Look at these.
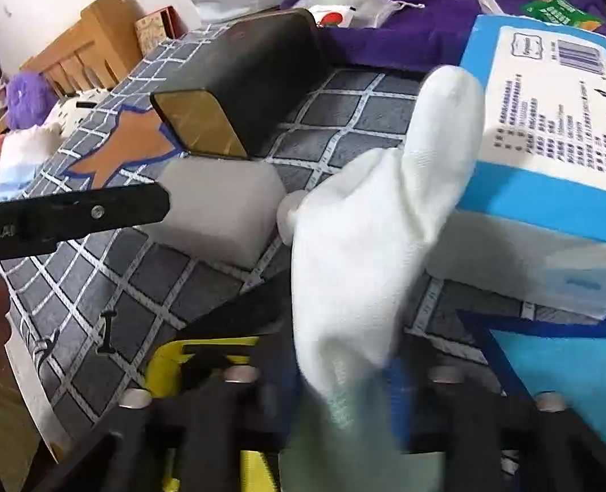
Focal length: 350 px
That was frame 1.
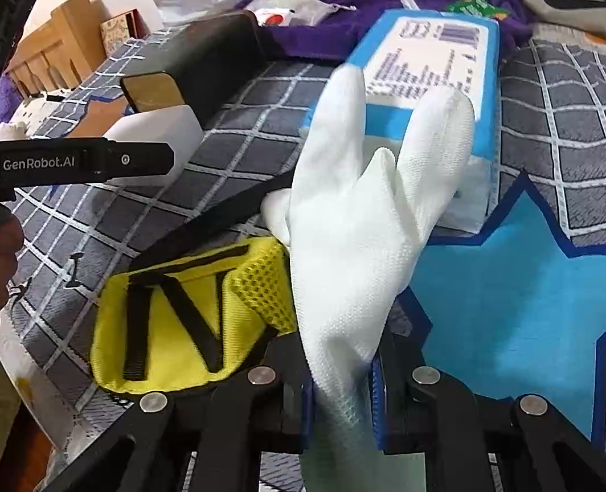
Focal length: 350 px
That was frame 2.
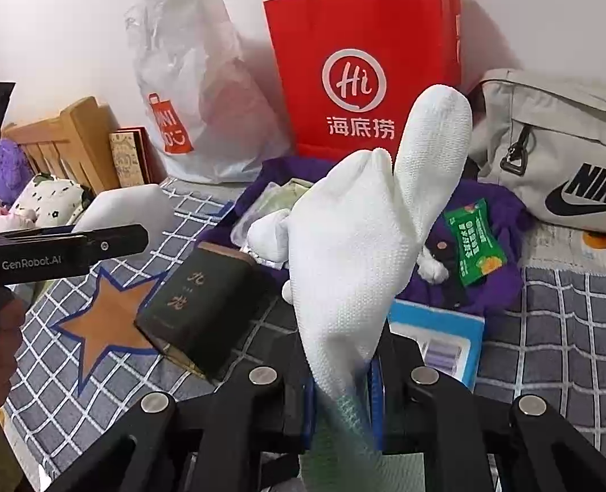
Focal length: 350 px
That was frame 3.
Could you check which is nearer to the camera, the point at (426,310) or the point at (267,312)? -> the point at (426,310)
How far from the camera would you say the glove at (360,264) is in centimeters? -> 8.6 centimeters from the camera.
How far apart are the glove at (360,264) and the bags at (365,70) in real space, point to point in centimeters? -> I'd say 36.6 centimeters.
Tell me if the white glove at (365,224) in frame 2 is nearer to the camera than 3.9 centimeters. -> No.
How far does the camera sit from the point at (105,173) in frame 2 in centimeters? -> Depth: 13.4 centimeters.
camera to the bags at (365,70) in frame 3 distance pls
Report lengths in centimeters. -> The camera is 37.8 centimeters from the bags at (365,70) in frame 3.
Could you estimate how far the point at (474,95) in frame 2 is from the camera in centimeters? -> It's roughly 14.0 centimeters from the lens.
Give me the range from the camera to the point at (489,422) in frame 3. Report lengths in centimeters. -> About 6.2 centimeters from the camera.
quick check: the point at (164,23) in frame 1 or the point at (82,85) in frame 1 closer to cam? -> The point at (164,23) in frame 1 sits closer.
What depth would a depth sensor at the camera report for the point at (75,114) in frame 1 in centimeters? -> Estimated at 107.3 centimeters.
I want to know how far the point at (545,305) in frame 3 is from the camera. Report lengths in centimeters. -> About 28.3 centimeters.
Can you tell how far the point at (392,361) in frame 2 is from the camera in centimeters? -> The depth is 8.6 centimeters.
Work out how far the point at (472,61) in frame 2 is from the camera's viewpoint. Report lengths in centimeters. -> Maybe 15.6 centimeters.
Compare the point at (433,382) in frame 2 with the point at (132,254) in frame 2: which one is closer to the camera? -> The point at (433,382) in frame 2 sits closer.
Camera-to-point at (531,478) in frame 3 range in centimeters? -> Roughly 4.3 centimeters.
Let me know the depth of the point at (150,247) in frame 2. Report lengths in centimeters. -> It's about 21.0 centimeters away.
